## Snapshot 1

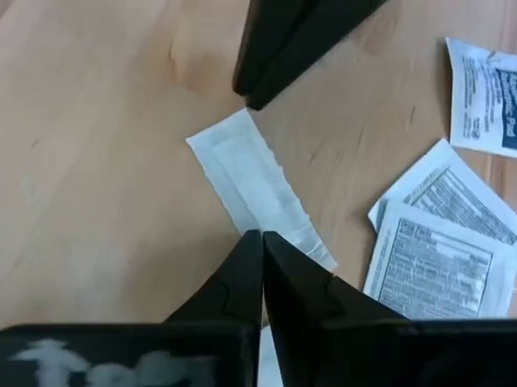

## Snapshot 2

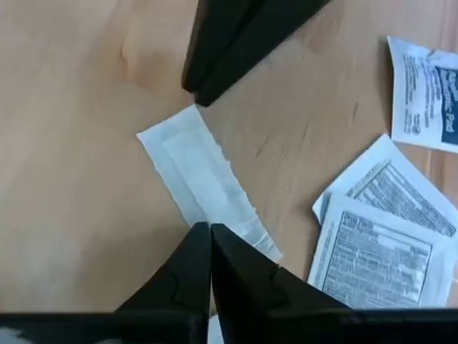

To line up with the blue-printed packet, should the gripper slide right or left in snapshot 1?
right
